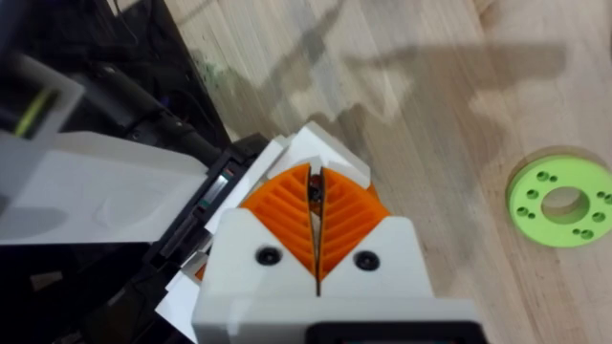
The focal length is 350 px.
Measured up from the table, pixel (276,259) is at 28.9 centimetres.
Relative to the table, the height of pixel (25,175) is 27.3 centimetres.
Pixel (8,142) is 28.0 centimetres above the table.
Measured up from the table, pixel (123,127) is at 18.8 centimetres.
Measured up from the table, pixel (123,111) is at 18.4 centimetres.
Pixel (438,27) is 0.0 centimetres above the table.
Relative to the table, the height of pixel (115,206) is 23.8 centimetres.
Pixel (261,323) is 31.0 centimetres above the table.
